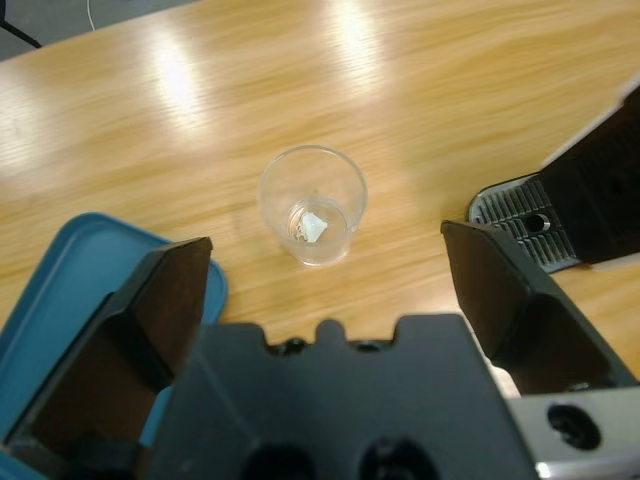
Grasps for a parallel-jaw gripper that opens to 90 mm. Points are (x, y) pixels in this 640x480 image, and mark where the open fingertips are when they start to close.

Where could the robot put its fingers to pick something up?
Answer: [[252, 214], [371, 194]]

